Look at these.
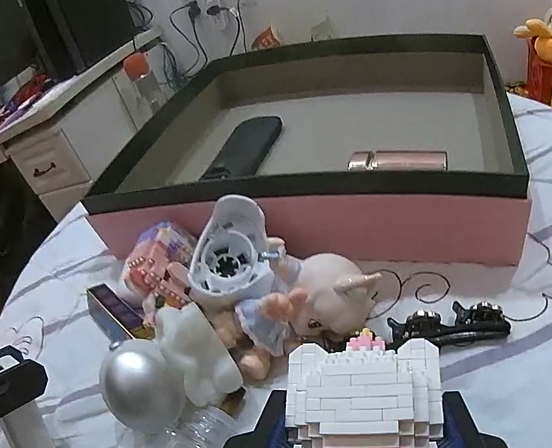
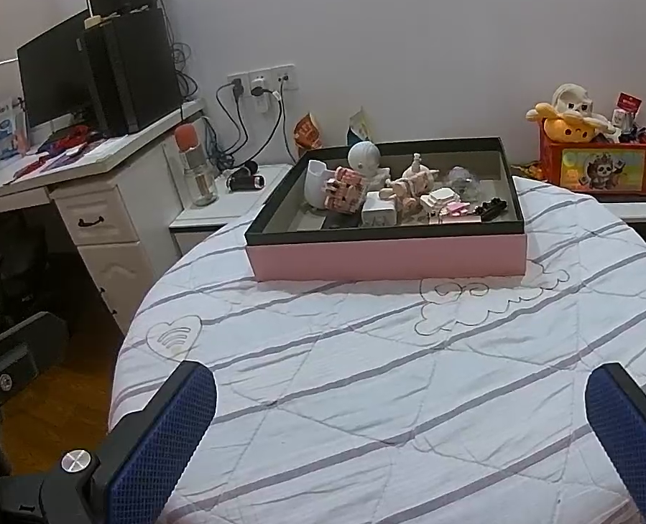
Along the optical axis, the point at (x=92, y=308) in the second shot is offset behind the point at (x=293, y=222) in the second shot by 129.9 cm.
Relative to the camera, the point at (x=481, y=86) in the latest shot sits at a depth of 121.1 cm.
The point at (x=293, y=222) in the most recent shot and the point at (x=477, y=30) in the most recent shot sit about 96.0 cm from each other.
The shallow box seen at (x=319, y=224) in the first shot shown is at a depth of 21.5 cm.
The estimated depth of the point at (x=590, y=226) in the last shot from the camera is 42.8 cm.
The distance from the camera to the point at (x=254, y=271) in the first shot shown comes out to 20.4 cm.
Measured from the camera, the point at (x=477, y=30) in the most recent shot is 111.7 cm away.
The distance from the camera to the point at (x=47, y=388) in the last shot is 147.7 cm.
